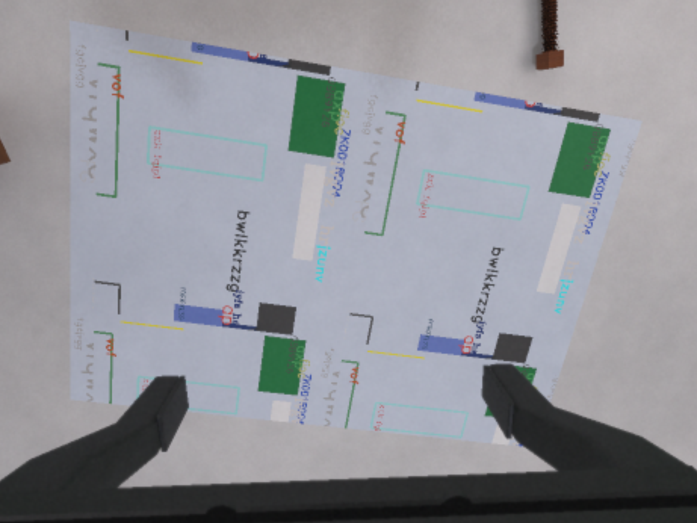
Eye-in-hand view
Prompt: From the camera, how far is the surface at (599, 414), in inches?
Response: 13 inches.

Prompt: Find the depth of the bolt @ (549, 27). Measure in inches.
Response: 10 inches.

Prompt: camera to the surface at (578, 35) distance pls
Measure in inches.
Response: 10 inches.

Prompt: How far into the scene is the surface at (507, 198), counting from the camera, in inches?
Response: 11 inches.

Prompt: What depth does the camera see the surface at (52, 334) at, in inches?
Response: 11 inches.

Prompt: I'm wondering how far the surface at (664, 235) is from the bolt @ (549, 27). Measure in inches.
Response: 5 inches.

